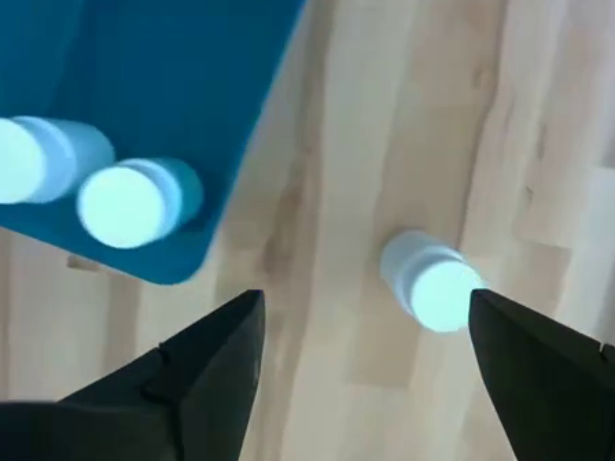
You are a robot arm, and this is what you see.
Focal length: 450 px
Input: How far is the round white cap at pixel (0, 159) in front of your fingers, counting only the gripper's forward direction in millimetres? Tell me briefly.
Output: 87 millimetres along the approach axis.
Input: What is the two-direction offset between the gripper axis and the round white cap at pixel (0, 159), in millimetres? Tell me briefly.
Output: Go 148 millimetres left and 22 millimetres up.
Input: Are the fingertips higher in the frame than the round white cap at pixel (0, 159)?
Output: No.
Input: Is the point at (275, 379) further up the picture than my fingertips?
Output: No.
